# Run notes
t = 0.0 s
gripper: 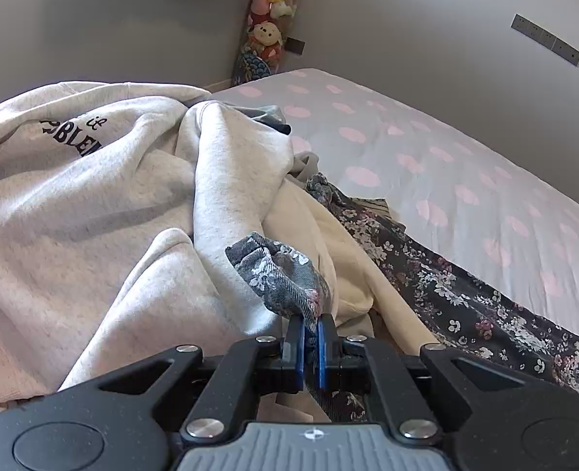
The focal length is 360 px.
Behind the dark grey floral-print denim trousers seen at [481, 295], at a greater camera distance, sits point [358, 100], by 545 millimetres.
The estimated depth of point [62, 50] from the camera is 941 millimetres.
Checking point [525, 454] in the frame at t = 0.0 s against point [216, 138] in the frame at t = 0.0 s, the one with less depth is point [525, 454] in the frame at t = 0.0 s.
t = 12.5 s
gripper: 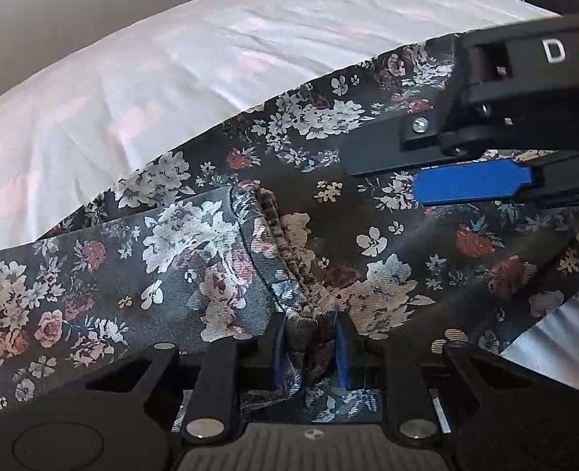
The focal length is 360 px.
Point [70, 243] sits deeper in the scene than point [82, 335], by 35 millimetres.
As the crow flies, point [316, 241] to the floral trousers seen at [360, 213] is 31 millimetres.
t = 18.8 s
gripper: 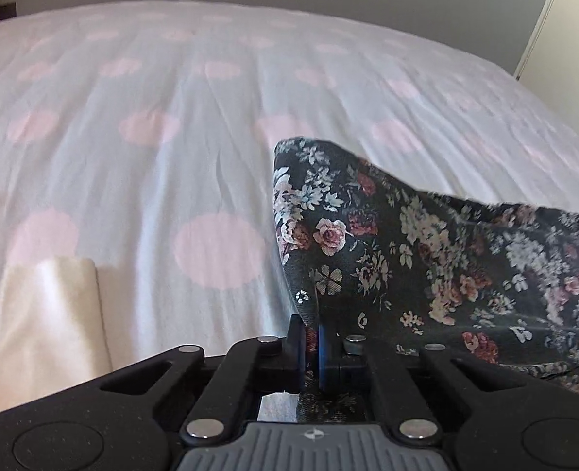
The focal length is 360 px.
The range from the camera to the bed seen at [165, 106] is 379 millimetres.
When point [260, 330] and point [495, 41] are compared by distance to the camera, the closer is point [260, 330].
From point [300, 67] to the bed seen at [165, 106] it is 242 millimetres.
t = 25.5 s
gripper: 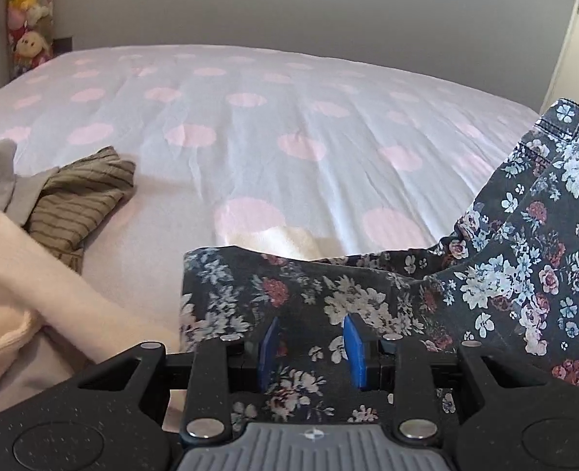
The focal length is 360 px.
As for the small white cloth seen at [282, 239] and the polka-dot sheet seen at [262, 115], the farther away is the polka-dot sheet.
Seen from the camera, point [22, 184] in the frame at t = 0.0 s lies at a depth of 223 millimetres.
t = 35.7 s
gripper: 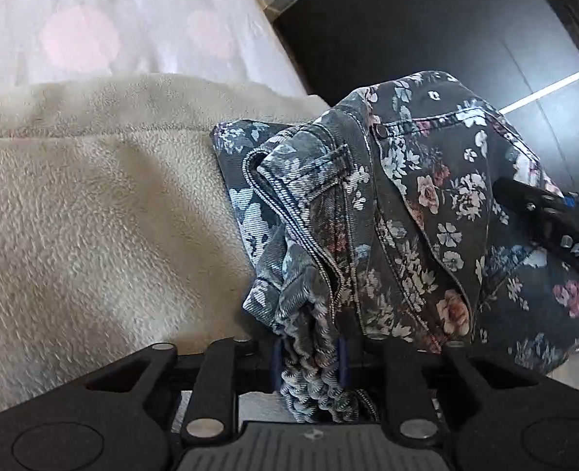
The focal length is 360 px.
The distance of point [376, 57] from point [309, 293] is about 1289 millimetres.
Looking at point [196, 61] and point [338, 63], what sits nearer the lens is point [196, 61].
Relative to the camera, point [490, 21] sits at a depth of 902 millimetres.
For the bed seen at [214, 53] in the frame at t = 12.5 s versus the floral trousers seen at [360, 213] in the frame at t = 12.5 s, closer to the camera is the floral trousers.
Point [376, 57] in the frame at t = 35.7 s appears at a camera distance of 1184 millimetres.
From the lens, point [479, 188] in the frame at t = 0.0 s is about 779 millimetres away.
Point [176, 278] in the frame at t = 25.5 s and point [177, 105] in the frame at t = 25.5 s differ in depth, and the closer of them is point [176, 278] in the frame at t = 25.5 s.
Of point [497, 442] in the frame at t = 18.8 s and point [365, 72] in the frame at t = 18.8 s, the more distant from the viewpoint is point [365, 72] in the frame at t = 18.8 s.
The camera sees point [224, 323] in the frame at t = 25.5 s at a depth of 198 millimetres.
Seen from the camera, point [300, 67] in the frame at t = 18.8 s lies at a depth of 523 millimetres.
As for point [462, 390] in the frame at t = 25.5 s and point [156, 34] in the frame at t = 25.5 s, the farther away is point [156, 34] in the frame at t = 25.5 s.
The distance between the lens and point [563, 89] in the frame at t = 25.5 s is 1622 millimetres.
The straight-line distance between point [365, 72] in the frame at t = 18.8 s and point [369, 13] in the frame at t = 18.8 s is 573 millimetres.
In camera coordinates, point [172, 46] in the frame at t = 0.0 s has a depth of 1417 millimetres.
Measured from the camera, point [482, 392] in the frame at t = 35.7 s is 64 millimetres away.
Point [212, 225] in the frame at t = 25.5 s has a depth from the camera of 318 millimetres.
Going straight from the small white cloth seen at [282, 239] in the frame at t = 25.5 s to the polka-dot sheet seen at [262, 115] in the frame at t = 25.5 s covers 285 millimetres.
